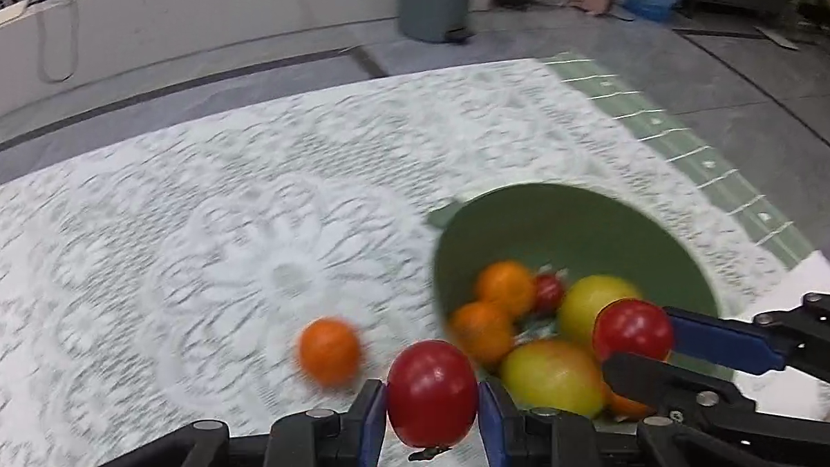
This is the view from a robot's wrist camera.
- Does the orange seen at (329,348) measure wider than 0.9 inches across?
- Yes
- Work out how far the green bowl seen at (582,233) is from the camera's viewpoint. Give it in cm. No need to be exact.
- 39 centimetres
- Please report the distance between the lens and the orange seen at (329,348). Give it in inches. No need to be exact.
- 12 inches
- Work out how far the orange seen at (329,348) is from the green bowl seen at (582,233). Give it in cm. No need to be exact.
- 21 centimetres
